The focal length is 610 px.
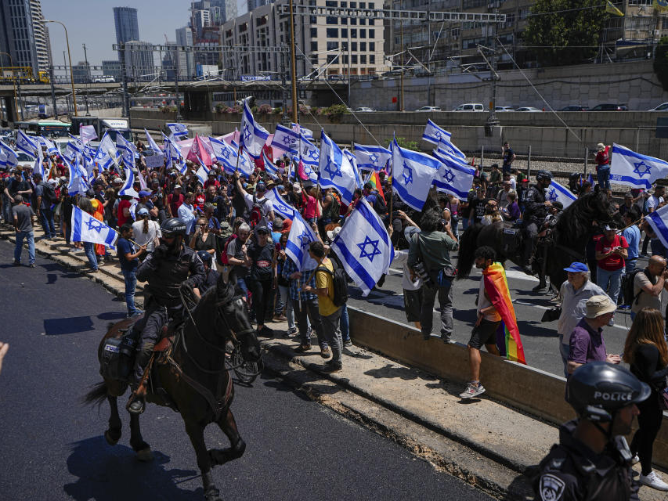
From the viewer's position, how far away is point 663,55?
45211 millimetres

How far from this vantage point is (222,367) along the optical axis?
5.28 meters

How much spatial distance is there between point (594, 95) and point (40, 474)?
53.6 m

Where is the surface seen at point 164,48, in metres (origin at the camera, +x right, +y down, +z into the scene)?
(-17.37, -20.69, 61.87)

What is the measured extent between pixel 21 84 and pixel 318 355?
277ft

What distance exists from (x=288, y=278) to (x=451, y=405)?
134 inches

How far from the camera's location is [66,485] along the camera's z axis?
221 inches

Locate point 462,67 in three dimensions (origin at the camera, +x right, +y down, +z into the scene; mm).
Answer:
(13467, -19180, 63958)

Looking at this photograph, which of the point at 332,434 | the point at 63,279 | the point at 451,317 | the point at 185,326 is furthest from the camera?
the point at 63,279

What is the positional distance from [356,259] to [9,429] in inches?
180

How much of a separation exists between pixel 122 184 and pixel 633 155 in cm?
1288

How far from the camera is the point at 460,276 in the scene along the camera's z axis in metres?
8.82

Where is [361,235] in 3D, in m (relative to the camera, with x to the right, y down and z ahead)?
(0.37, -0.20, 8.13)

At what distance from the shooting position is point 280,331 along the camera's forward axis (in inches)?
389

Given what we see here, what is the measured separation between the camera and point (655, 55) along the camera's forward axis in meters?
47.8

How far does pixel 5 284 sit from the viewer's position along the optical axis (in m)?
13.5

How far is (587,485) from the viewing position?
292 cm

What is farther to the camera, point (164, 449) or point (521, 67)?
point (521, 67)

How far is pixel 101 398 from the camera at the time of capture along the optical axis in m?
6.55

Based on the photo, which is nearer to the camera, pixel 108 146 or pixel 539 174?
pixel 539 174

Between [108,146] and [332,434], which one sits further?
[108,146]

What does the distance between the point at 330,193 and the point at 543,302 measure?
5.01 meters

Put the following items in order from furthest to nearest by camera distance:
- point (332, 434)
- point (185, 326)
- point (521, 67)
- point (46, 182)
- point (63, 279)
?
point (521, 67)
point (46, 182)
point (63, 279)
point (332, 434)
point (185, 326)
